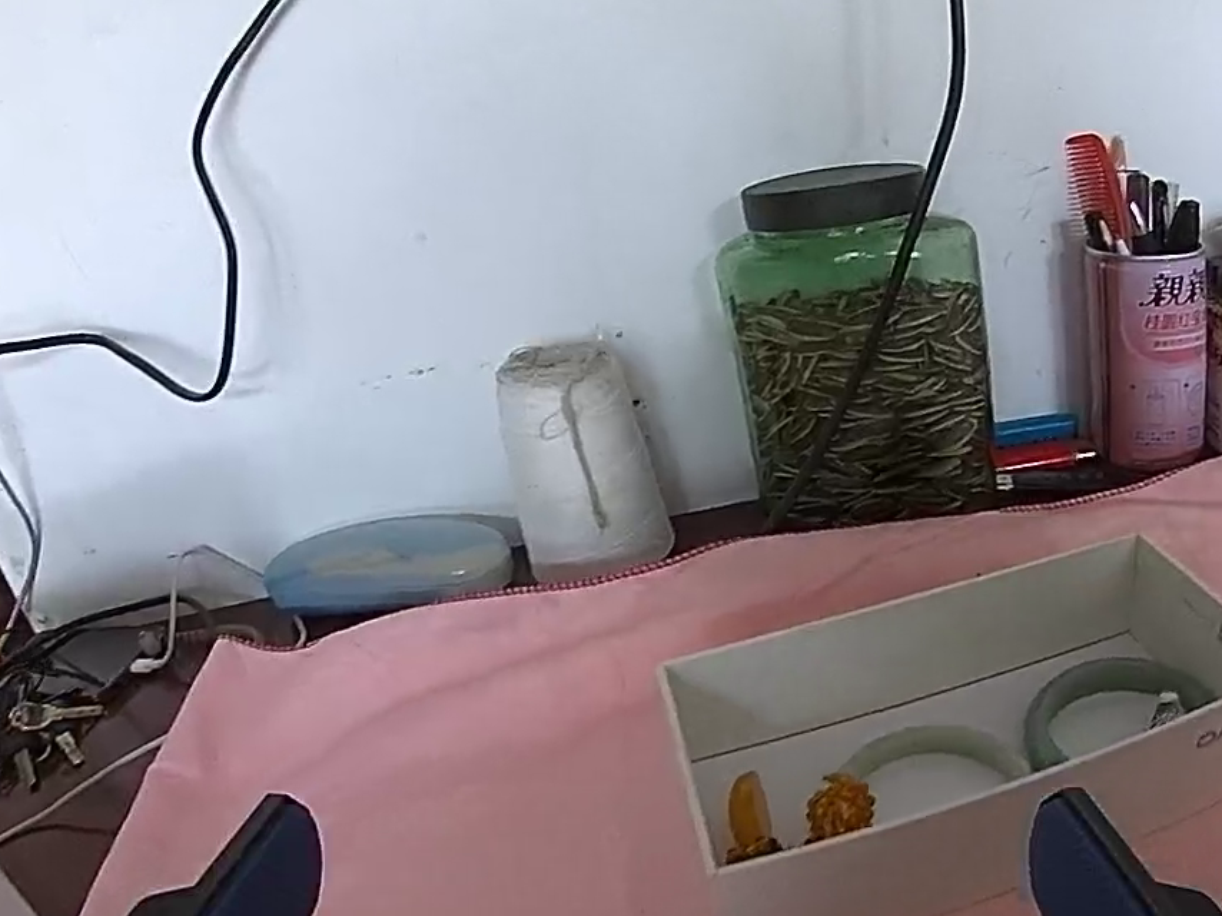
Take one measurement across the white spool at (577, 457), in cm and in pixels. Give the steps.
Physical size ≈ 6.4 cm
Endpoints: (512, 474), (642, 441)
Size in the image = √((642 - 512)² + (474 - 441)²) = 134 px
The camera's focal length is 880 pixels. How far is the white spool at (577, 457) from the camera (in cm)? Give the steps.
Depth = focal length · physical size / size in the image = 880 · 6.4 / 134 = 42.0 cm
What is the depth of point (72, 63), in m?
0.349
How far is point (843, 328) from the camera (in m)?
0.360
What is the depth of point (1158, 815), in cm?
22.7
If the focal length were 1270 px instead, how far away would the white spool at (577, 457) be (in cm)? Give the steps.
Depth = focal length · physical size / size in the image = 1270 · 6.4 / 134 = 60.7 cm
